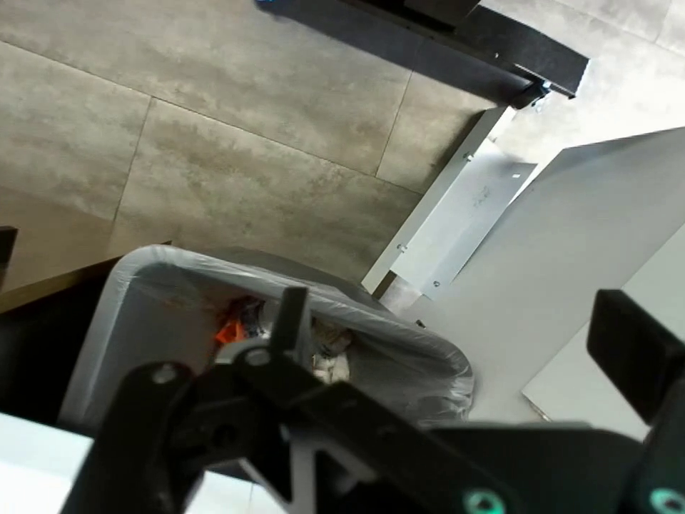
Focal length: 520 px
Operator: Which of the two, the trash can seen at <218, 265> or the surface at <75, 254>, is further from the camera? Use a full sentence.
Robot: Depth comparison of the trash can seen at <218, 265> and the surface at <75, 254>: the farther is the surface at <75, 254>.
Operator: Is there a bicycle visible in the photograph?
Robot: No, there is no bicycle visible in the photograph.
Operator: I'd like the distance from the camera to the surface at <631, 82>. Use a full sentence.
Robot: The distance between the lens and the surface at <631, 82> is 1107 mm.
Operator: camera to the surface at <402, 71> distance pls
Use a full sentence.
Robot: From the lens, the surface at <402, 71> is about 1049 mm away.
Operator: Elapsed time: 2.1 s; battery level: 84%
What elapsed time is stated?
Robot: 2.1 s
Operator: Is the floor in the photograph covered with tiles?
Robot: Yes, the floor is covered with tiles.
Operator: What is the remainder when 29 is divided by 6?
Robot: The remainder when 29 is divided by 6 is 5.
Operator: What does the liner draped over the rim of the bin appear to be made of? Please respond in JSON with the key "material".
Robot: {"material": "plastic"}
